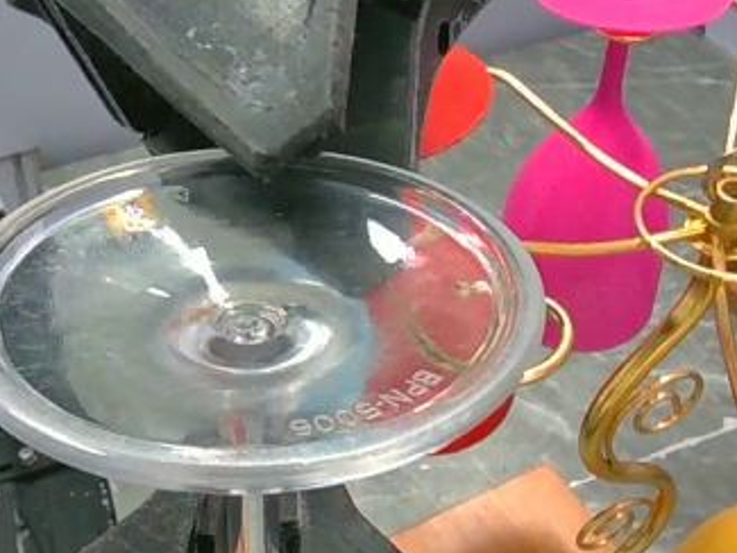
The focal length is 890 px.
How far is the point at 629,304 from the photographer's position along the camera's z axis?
44.0 cm

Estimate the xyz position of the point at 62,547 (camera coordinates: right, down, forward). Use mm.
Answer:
(-197, 174, 551)

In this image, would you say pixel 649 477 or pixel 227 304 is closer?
pixel 227 304

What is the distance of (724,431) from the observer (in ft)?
2.025

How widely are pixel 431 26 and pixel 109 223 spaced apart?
0.096 m

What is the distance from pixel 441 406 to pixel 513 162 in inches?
30.20

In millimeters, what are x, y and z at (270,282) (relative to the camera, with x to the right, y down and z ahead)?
(-14, 1, 122)

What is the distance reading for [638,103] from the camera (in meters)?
0.908

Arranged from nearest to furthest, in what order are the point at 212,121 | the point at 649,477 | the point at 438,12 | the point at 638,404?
the point at 212,121, the point at 438,12, the point at 638,404, the point at 649,477

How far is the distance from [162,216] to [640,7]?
0.275 meters

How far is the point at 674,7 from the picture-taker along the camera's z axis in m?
0.348

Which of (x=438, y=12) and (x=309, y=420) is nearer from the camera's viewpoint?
(x=309, y=420)

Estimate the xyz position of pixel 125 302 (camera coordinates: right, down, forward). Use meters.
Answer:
(-0.032, 0.003, 0.116)

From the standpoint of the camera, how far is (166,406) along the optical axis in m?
0.100

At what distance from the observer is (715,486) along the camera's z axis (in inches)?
23.09

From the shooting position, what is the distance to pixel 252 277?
12.3cm

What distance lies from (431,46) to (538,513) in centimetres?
41.7

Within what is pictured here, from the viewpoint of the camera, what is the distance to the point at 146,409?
99mm

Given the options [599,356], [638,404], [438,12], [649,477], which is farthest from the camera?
[599,356]

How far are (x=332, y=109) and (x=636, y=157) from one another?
0.961ft

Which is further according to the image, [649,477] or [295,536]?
[649,477]

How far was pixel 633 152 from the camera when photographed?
0.395 m

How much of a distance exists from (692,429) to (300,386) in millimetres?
571
